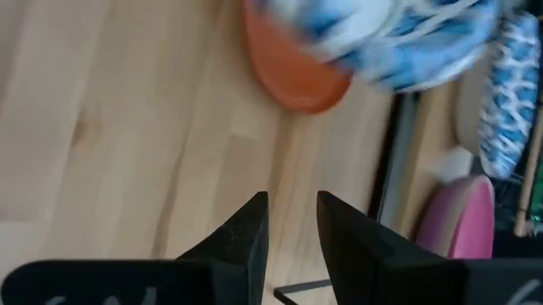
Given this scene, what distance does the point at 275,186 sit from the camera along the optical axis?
1.190 feet

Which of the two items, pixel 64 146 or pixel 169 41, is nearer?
pixel 64 146

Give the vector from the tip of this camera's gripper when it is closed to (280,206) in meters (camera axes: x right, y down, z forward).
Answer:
(0.003, 0.052, 0.265)

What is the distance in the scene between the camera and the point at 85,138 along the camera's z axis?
21.9 cm

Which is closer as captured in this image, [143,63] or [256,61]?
[143,63]

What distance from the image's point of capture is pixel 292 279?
415mm

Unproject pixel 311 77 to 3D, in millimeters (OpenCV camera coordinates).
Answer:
(54, -101, 361)

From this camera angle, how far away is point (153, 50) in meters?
0.242

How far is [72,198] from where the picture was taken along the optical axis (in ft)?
0.719

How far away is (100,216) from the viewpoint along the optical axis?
23.4 centimetres

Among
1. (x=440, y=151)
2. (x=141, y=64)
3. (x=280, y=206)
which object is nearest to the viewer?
(x=141, y=64)

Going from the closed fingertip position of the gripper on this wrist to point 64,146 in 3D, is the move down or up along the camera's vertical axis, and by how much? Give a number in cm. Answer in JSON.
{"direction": "up", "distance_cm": 2.5}

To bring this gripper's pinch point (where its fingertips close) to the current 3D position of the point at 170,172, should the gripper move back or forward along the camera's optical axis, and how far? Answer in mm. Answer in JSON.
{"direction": "forward", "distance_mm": 159}

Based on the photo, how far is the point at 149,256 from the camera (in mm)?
268

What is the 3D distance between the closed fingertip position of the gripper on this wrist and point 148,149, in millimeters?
189

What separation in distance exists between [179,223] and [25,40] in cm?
19.2

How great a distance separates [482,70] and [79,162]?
40.4 centimetres

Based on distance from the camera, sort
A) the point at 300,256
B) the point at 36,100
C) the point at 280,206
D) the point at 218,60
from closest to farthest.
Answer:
the point at 36,100 → the point at 218,60 → the point at 280,206 → the point at 300,256

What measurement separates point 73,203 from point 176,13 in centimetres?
18.5

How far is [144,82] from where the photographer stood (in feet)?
0.789

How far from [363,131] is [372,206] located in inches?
6.23

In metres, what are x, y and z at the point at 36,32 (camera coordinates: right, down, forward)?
(-0.163, -0.085, 0.191)

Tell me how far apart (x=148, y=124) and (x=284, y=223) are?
0.225m

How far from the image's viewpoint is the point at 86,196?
22.5 centimetres

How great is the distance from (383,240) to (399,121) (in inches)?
20.70

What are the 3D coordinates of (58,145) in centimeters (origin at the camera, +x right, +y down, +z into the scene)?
(-16.1, -0.7, 20.8)

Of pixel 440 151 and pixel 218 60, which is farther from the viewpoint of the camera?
pixel 440 151
